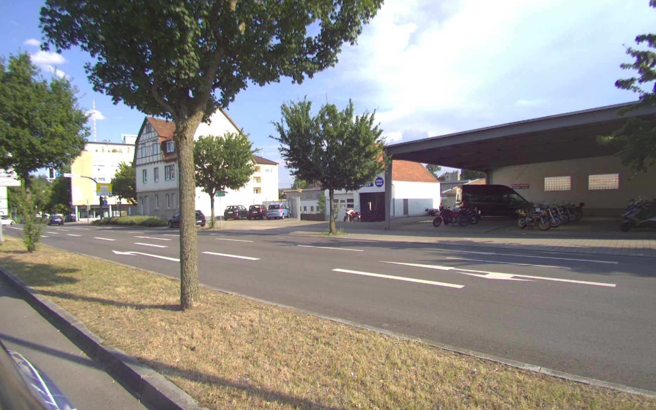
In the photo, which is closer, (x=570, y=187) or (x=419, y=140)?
(x=419, y=140)

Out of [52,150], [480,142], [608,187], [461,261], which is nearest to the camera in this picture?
[461,261]

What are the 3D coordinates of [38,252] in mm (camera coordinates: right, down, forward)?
(-9802, 1559, 11682)

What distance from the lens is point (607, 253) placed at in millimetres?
10674

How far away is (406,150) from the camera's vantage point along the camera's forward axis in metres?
20.0

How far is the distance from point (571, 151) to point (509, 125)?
11658mm

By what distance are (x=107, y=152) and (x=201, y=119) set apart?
7759 cm

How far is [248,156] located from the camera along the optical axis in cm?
2597

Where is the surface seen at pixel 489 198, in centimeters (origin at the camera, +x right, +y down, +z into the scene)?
(1226, -49, 2712)

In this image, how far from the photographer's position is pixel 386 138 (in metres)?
19.8

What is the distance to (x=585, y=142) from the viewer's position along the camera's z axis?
21.4 metres

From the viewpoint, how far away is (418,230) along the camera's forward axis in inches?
792

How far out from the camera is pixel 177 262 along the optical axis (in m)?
10.1

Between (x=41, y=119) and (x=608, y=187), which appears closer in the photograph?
(x=41, y=119)

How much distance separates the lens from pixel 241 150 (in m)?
26.1

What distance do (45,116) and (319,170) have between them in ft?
41.5

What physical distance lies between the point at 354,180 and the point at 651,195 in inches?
982

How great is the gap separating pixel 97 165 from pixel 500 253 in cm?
7458

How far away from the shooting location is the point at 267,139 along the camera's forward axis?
19355mm

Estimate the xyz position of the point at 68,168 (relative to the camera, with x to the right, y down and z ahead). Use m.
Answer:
(-8.97, -1.21, 11.98)

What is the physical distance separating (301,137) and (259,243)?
645 centimetres

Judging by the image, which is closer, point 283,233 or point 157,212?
point 283,233

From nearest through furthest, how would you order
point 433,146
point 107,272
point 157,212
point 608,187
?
point 107,272
point 433,146
point 608,187
point 157,212
